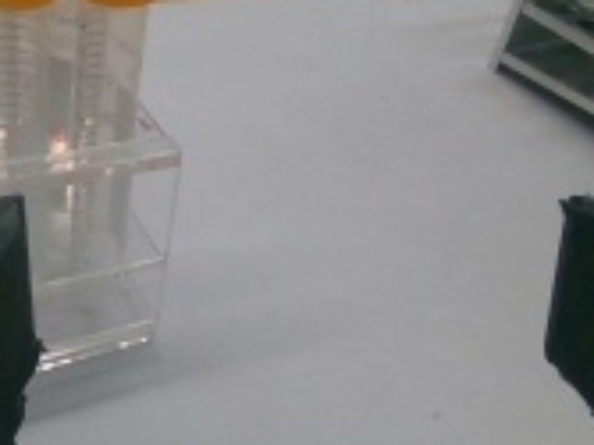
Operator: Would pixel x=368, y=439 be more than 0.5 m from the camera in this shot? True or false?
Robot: false
